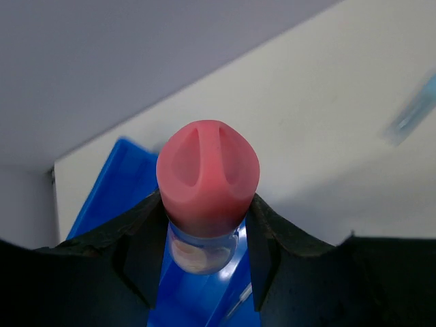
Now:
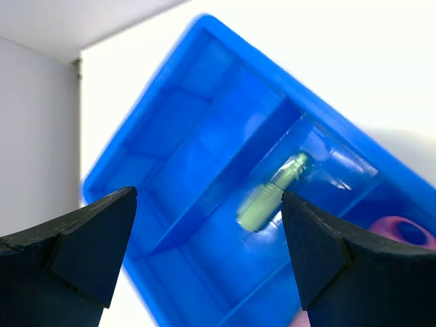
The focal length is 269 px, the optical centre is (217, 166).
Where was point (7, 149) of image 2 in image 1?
hidden
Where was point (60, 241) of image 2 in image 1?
on the gripper
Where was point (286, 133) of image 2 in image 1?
hidden
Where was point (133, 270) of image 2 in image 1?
hidden
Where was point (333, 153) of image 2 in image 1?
hidden
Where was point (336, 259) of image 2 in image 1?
on the gripper
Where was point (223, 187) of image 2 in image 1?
hidden
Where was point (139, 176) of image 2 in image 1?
hidden
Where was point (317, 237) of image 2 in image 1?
on the gripper
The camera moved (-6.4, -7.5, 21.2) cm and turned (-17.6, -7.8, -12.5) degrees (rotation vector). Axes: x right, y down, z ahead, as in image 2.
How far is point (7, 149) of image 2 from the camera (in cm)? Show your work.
Match in image 1: hidden, so can't triangulate
Estimated depth ≈ 35.9 cm
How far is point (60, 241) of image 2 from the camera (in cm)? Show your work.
Match in image 1: it moves with the camera, so can't triangulate
Estimated depth ≈ 8.0 cm
